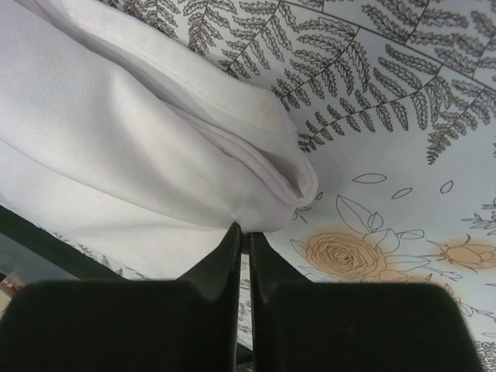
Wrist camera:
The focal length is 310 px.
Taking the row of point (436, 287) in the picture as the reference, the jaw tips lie above it.
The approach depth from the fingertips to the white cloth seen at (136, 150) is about 1.1 cm.
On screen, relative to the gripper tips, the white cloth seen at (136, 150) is higher.
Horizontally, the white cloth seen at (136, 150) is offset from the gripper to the left.
